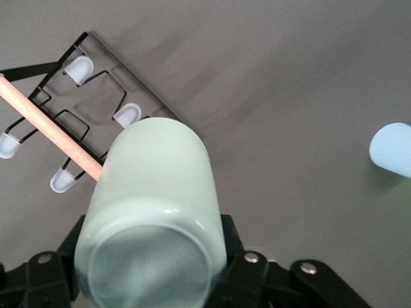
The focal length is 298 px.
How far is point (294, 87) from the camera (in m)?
0.439
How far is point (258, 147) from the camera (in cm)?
46.0
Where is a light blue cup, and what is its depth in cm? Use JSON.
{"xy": [394, 151], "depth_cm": 42.3}
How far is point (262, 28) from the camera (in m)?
0.416
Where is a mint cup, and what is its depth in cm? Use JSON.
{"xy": [153, 204], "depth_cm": 10.4}
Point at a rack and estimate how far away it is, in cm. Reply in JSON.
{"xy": [145, 92], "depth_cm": 43.2}
